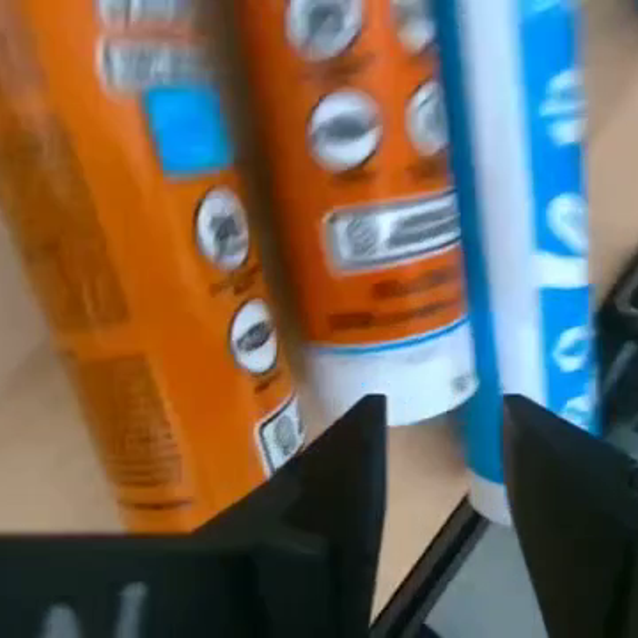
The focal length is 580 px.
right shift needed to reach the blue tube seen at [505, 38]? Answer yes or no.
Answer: yes
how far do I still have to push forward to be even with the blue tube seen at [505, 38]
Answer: That'd be 59 mm.
